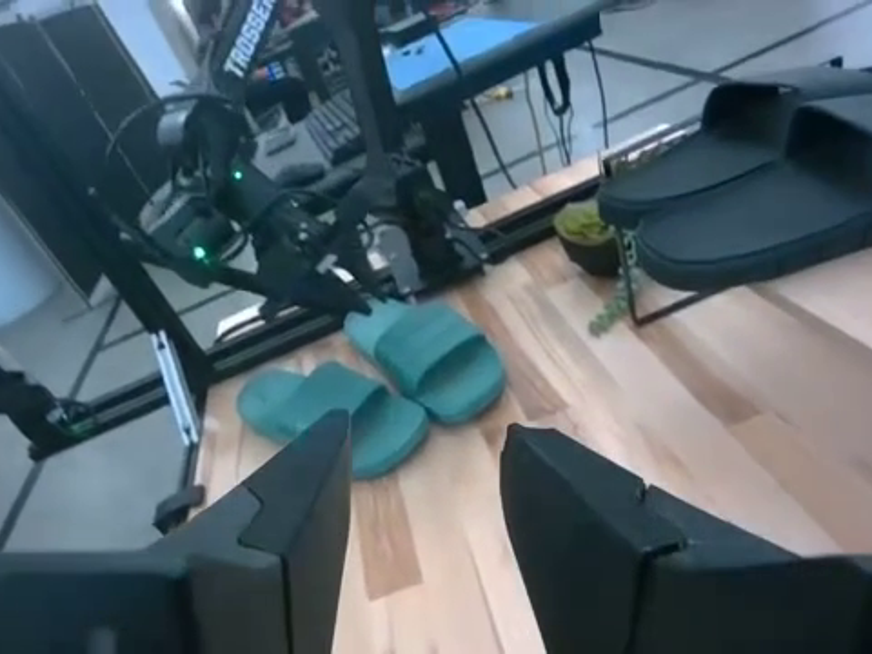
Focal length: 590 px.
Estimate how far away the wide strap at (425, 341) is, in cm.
62.2
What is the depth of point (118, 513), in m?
2.093
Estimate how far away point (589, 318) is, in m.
0.620
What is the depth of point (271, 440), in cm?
66.3
